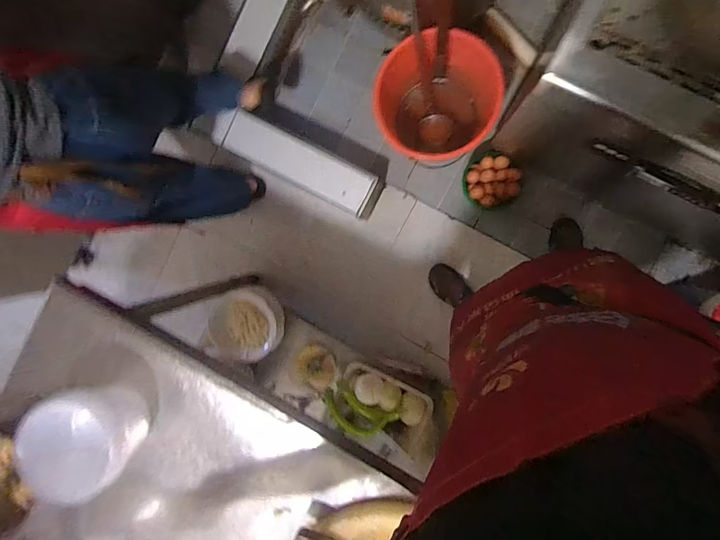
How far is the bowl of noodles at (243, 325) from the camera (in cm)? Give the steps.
Edge pixels: (206, 325), (285, 325)
Actual span ≈ 24.6 cm
Span in the image = 285 - 206 = 79 px
Focal length ≈ 370 px
Depth = focal length · actual span / span in the image = 370 · 24.6 / 79 = 115.2 cm
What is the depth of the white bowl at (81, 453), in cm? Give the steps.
Edge pixels: (12, 435), (148, 435)
Actual span ≈ 23.5 cm
Span in the image = 148 - 12 = 136 px
Depth = focal length · actual span / span in the image = 370 · 23.5 / 136 = 63.9 cm
